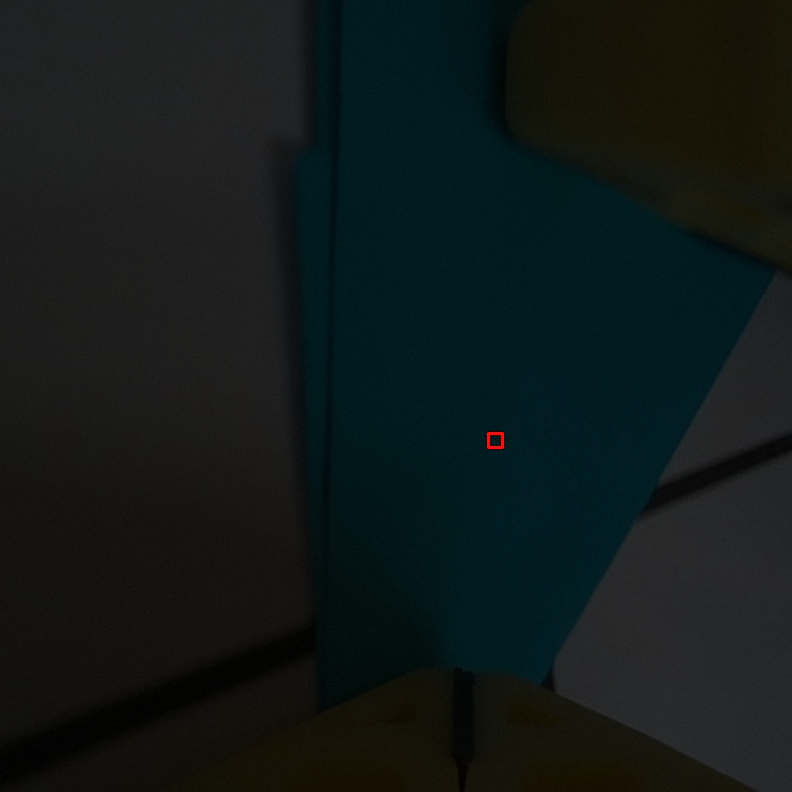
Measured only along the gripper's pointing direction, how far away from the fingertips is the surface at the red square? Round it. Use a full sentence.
Along where the gripper points, the separation between its tips and the surface at the red square is 0.02 m.

